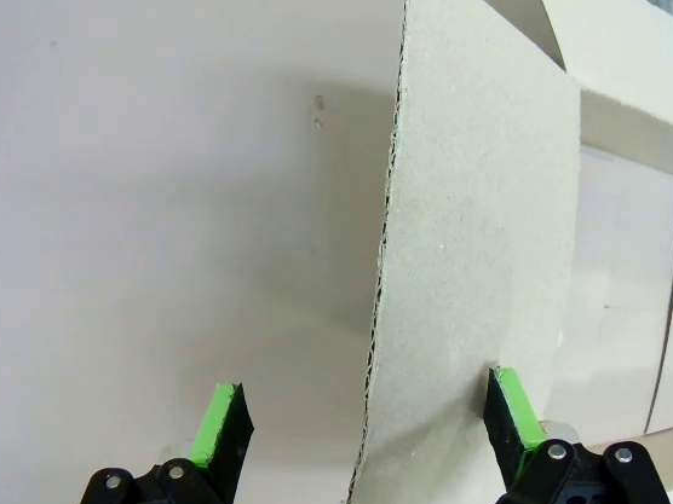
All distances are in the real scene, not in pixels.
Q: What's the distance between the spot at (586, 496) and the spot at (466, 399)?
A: 71 millimeters
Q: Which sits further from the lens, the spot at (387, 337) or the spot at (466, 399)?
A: The spot at (466, 399)
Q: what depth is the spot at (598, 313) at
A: 302 millimeters
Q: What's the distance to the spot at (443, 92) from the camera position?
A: 137 millimeters
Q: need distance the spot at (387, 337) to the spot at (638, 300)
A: 300 millimeters
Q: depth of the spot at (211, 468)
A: 97 millimeters
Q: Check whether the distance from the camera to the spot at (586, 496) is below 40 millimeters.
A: No
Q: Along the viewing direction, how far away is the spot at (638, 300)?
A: 309 millimeters
